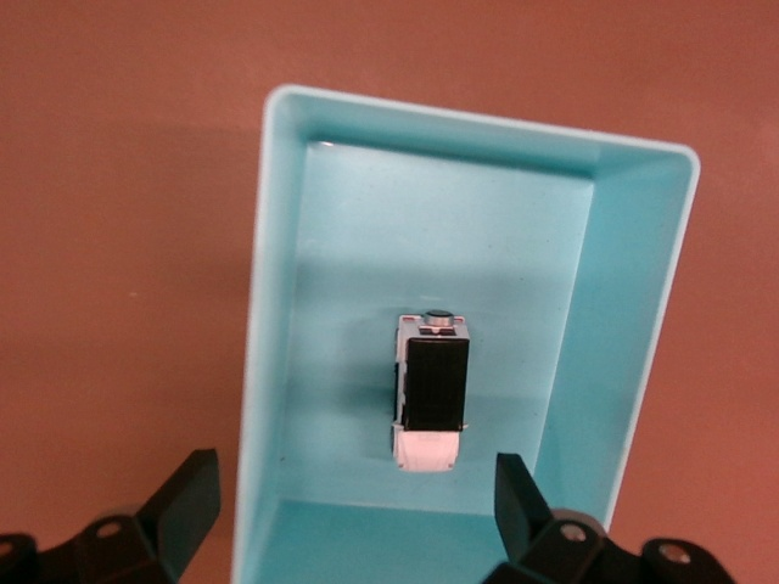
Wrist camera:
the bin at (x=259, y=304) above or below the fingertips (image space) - above
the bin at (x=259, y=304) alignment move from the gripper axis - 63mm to the left, 41mm up
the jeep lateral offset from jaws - 39mm to the right
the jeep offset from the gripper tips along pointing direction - 154mm
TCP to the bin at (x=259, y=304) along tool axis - 110mm
